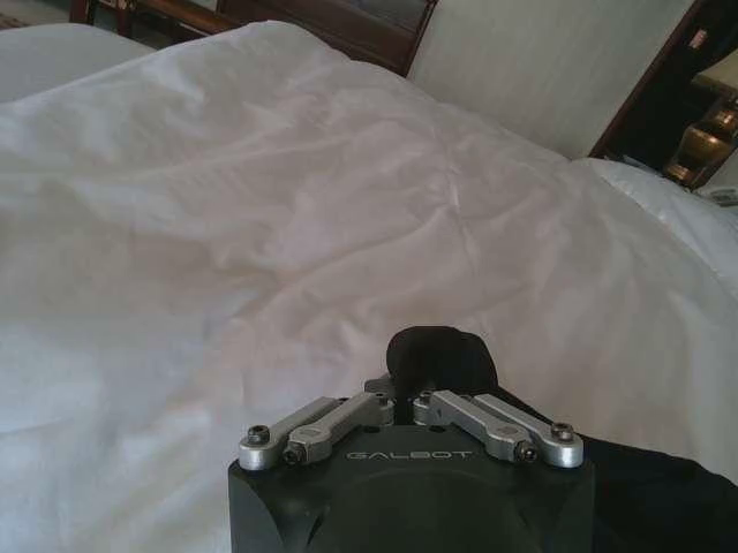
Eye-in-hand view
Q: Need the farther of the surface at (49, 158) and the surface at (39, 484) from the camera.
A: The surface at (49, 158).
Q: Tell me the distance from the viewpoint to the surface at (648, 25). A rough figure will do.
A: ~2988 millimetres.
Q: Estimate how far from the lens the surface at (117, 470) is. A rough figure will do.
A: ~207 millimetres.
Q: If I drew a straight line from the surface at (403, 33) to the surface at (39, 484), how long would it be? A rough figure will do.
A: ~2888 millimetres.
Q: Which one's nearer, the surface at (234, 417) or the surface at (654, 128)?
A: The surface at (234, 417).
Q: Estimate the camera's range to the surface at (403, 33). A rough figure will do.
A: ~2619 millimetres.
Q: Give the 3D distance separating the surface at (234, 417) and the surface at (648, 25). A rough figure will do.
A: ~3785 millimetres.
Q: I'd like to know the distance between the surface at (117, 470) and the surface at (654, 128). A rough figure will do.
A: ~3786 millimetres.
